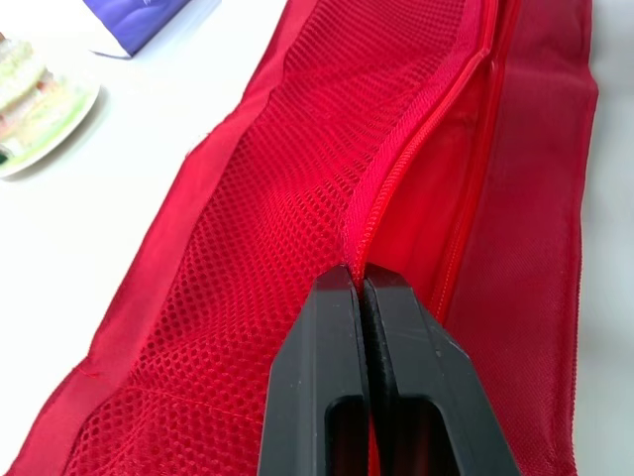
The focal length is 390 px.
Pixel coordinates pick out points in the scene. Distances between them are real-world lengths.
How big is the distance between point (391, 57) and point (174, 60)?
0.834 feet

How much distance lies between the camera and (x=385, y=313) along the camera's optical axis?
0.227 ft

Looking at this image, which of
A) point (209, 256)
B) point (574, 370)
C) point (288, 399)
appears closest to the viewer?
point (288, 399)

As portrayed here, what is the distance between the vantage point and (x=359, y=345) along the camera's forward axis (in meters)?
0.064

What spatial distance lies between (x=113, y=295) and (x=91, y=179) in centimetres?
12.4

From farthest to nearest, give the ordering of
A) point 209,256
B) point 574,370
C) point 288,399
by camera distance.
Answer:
point 209,256 → point 574,370 → point 288,399

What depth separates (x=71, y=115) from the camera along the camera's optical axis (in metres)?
0.333

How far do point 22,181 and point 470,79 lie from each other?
14.25 inches

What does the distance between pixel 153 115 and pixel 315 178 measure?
0.216 metres

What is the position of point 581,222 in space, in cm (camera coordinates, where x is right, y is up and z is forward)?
(8.9, 0.6, 13.0)

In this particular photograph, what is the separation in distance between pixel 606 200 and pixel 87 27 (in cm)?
47.2

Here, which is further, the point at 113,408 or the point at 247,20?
the point at 247,20

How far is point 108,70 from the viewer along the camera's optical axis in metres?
0.395

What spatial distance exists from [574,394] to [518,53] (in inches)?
5.09

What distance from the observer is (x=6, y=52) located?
0.300 meters

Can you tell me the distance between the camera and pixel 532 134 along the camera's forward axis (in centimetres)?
14.3

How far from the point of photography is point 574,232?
12.5 centimetres

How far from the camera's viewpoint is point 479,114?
14.2cm

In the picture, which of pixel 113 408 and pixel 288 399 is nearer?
pixel 288 399

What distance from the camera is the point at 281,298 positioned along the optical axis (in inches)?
4.55

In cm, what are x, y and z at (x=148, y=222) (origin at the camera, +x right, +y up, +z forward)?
(-9.9, 1.0, 22.4)

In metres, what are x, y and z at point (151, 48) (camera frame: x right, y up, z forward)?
(-0.167, 0.191, 0.381)
